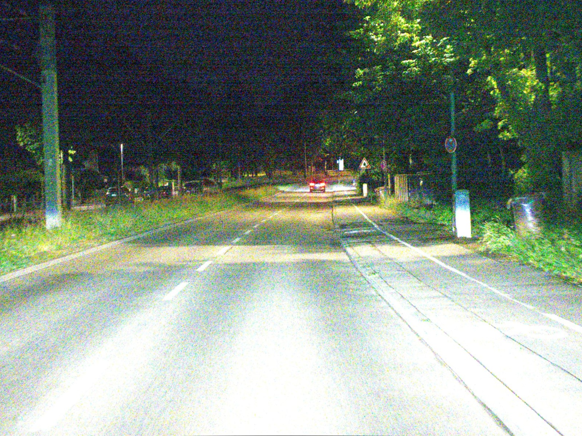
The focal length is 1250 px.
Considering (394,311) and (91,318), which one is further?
(394,311)

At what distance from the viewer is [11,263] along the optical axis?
2145cm

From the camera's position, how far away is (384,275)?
64.6ft

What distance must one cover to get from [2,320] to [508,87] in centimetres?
1682

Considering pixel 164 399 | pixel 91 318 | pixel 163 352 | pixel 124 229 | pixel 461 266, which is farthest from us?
pixel 124 229

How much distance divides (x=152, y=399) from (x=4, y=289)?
31.5ft

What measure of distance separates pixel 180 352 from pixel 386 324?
304 centimetres

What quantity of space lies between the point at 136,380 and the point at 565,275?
990cm

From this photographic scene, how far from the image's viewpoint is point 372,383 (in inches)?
381

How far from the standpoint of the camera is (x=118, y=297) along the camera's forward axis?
1692 cm

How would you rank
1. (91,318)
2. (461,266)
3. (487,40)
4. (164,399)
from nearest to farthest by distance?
(164,399) < (91,318) < (461,266) < (487,40)

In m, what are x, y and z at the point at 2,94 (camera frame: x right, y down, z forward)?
(-13.15, -5.58, 56.68)

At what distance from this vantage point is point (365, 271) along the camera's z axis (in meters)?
22.2

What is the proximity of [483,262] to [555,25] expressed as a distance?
5.25 meters

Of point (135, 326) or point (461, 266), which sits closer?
point (135, 326)

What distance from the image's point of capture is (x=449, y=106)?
32.5 m

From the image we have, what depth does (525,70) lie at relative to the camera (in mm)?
27315

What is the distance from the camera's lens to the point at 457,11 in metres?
23.8

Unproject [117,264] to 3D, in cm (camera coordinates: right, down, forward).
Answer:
(-329, 87, 2359)

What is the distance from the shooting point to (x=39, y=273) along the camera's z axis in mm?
21209

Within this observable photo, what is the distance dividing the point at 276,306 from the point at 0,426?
26.1ft

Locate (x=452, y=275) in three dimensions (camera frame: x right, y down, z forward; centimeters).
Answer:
(249, 88, 1921)

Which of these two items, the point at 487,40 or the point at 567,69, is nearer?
the point at 487,40
